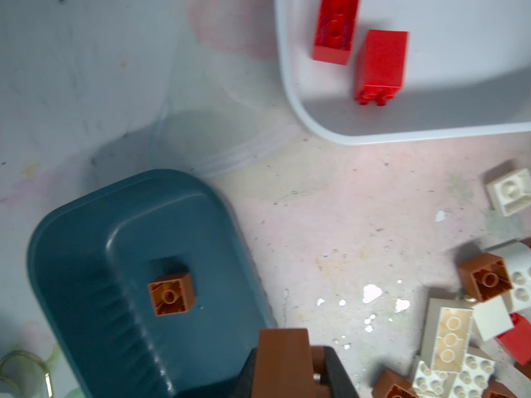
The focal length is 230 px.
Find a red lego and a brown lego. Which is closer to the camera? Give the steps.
Red lego: at (380, 60), depth: about 18.2 cm
Brown lego: at (170, 289), depth: about 22.1 cm
Depths: 18.2 < 22.1
Closer: red lego
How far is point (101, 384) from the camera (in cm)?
20.0
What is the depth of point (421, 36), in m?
0.208
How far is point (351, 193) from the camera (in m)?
0.230
